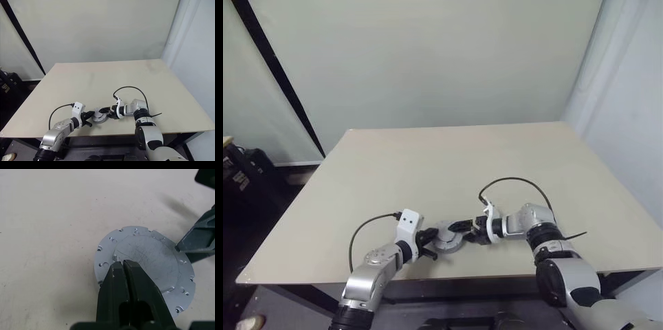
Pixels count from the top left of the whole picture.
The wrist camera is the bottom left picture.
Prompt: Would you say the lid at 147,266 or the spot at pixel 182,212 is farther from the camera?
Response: The spot at pixel 182,212

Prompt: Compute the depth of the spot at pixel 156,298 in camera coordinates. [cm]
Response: 6.2 cm

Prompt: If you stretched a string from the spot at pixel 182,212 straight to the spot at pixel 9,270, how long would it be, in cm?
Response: 24.8 cm

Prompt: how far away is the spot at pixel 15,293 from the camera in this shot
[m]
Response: 0.109 m

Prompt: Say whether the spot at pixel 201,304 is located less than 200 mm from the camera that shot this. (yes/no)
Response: Yes

